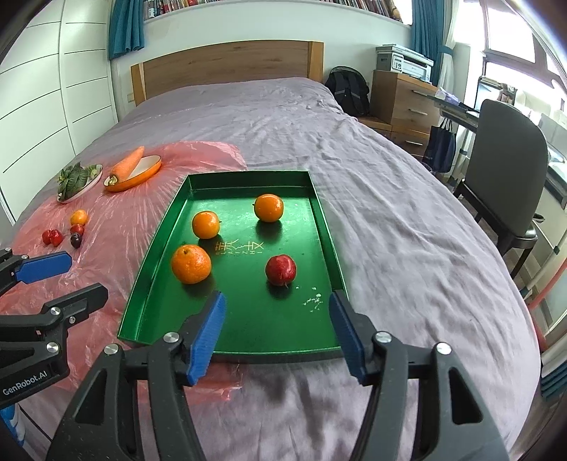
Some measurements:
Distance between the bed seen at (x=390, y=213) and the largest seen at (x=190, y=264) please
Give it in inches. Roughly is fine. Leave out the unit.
12
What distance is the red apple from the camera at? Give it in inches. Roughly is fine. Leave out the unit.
9
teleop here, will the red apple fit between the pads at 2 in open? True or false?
True.
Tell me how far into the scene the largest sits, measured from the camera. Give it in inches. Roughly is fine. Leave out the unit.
8
